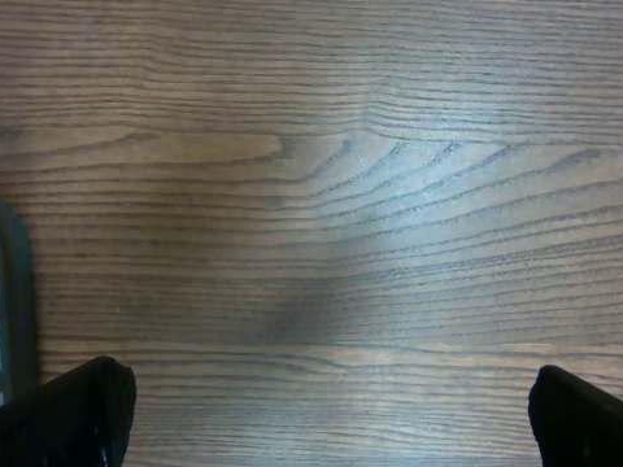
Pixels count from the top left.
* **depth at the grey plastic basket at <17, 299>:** 9 in
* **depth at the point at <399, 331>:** 10 in
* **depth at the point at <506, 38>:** 9 in
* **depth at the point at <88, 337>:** 10 in
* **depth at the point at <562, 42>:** 9 in
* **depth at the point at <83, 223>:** 10 in
